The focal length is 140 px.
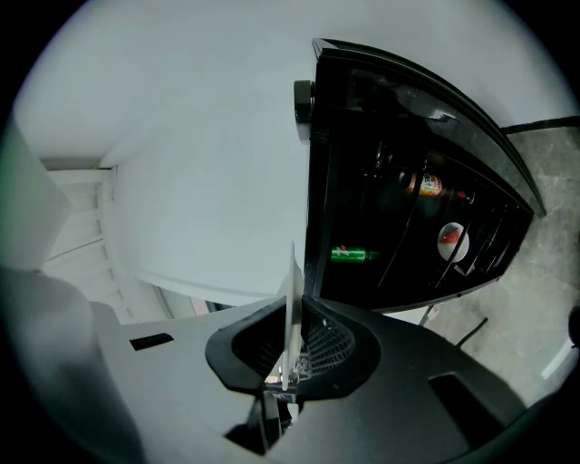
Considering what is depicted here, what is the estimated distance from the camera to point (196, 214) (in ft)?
1.922

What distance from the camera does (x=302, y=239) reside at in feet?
1.933

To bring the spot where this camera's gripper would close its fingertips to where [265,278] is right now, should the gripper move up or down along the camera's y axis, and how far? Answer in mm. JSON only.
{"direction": "down", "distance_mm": 181}

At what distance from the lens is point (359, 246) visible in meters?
0.350

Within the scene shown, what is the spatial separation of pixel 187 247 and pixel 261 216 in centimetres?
47.9

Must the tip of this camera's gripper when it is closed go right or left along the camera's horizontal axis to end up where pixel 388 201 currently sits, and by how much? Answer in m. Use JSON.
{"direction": "right", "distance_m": 0.297}

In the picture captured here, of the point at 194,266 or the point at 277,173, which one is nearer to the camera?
the point at 277,173

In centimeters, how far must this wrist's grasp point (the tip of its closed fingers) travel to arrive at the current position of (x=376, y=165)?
20.1

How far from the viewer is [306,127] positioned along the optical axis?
0.346ft

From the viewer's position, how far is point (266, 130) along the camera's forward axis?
0.469m

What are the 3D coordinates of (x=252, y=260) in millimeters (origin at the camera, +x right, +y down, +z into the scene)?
(-206, 138, 629)

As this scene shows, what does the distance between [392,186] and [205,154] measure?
0.748 metres

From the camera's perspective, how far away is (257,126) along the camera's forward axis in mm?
465

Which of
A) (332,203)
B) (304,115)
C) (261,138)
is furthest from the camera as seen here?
(261,138)

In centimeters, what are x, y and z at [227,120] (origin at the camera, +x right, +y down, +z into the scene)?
(-28.9, -47.6, 45.5)

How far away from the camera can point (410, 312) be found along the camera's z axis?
684mm

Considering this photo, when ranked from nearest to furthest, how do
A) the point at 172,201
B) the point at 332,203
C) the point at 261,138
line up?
the point at 332,203
the point at 261,138
the point at 172,201

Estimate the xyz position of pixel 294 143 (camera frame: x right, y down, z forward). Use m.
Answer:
(-0.006, -0.345, 0.484)

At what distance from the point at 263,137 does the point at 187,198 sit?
468 mm

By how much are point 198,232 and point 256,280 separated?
1.271ft

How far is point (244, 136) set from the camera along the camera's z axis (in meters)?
0.479

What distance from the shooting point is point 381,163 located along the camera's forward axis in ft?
0.536

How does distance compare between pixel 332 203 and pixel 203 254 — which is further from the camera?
pixel 203 254

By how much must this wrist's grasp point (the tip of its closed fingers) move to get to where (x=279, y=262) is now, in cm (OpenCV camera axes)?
(-6.7, 9.0, 51.7)

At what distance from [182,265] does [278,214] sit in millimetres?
666

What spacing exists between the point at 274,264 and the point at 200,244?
39.9cm

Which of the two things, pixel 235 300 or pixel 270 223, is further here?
pixel 235 300
